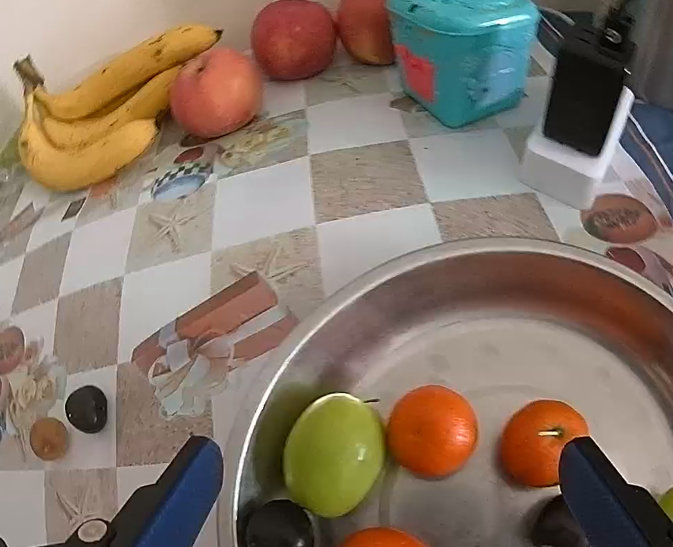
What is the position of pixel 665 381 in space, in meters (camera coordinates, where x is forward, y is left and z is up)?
(0.152, -0.152, -0.047)

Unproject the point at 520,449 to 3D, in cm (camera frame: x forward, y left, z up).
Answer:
(14.2, -6.9, -6.6)

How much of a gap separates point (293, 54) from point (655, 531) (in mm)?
357

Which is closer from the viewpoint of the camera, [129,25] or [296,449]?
[296,449]

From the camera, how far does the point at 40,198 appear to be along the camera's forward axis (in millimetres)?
356

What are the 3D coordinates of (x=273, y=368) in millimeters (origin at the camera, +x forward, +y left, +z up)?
(175, 27, -39)

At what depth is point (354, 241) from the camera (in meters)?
0.24

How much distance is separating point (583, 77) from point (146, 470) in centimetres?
29.9

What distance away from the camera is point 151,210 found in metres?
0.29

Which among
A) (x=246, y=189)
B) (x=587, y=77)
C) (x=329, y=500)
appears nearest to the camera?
(x=329, y=500)

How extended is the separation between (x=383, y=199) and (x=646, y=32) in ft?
0.86

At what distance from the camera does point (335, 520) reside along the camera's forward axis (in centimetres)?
16.3

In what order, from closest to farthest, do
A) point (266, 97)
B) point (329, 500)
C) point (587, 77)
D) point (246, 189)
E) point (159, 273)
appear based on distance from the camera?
point (329, 500)
point (587, 77)
point (159, 273)
point (246, 189)
point (266, 97)

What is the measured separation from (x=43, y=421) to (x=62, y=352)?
57mm

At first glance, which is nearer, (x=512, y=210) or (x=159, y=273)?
(x=512, y=210)

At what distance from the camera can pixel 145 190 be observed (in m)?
0.30

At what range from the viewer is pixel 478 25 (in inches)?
8.11

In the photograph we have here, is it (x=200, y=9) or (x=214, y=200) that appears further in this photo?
(x=200, y=9)

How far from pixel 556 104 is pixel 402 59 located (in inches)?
4.66

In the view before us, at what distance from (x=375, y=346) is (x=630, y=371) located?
0.408ft

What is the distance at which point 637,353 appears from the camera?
16.3 centimetres

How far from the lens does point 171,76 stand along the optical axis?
32.6cm

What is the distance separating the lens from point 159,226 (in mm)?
278
